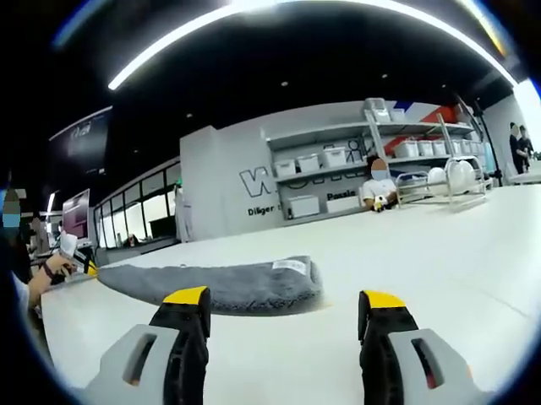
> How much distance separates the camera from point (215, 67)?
approx. 4.9 feet
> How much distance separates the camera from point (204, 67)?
approx. 4.8 feet
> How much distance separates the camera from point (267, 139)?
approx. 7.2 feet
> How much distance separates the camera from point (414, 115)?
approx. 8.1 feet
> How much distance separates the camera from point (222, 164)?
approx. 9.5 feet
